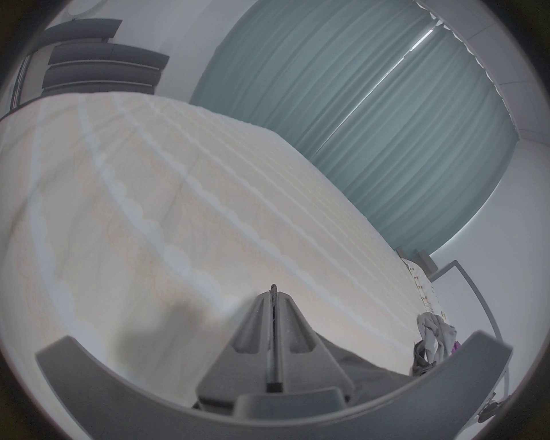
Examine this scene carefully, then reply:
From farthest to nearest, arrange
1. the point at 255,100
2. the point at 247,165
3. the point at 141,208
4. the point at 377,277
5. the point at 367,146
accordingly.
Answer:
the point at 255,100 → the point at 367,146 → the point at 377,277 → the point at 247,165 → the point at 141,208

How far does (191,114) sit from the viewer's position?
0.30 metres

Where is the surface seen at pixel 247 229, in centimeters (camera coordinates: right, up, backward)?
(-3.0, -1.0, -16.5)

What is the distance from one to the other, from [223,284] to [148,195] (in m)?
0.10

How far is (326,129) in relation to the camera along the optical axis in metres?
1.13

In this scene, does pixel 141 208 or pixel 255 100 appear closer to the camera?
pixel 141 208

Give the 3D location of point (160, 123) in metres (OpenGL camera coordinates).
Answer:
(-0.199, 0.169, -0.192)

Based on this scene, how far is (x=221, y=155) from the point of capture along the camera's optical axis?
0.812 feet

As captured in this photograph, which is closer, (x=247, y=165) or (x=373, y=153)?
(x=247, y=165)

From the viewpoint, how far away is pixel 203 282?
97 mm

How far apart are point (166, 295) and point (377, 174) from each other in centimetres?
151.6

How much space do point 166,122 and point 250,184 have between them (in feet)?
0.67

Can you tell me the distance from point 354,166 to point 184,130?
133.0 centimetres

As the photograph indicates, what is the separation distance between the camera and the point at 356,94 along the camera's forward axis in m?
0.92

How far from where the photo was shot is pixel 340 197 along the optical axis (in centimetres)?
81.3

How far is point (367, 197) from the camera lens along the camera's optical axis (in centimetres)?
124.2

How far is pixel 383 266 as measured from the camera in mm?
455

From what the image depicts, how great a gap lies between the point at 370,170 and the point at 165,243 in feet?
4.84

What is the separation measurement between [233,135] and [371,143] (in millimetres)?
1237

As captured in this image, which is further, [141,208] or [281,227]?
[281,227]

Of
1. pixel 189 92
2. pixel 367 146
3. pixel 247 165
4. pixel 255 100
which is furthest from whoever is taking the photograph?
pixel 189 92

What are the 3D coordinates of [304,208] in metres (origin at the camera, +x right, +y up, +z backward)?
(0.066, 0.025, -0.316)

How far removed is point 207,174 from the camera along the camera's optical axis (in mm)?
186
